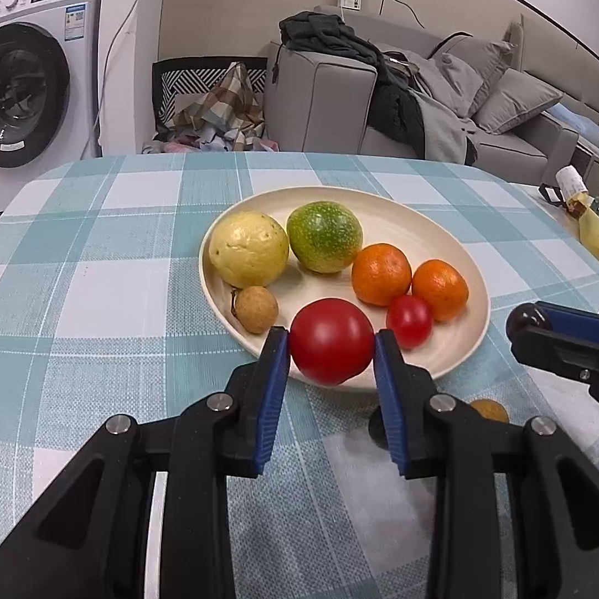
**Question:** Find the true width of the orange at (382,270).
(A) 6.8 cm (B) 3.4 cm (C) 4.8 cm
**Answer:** (C) 4.8 cm

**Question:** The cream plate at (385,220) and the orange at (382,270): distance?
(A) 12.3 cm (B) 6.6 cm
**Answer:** (A) 12.3 cm

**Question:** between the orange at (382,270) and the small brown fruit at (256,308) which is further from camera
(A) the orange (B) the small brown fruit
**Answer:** (A) the orange

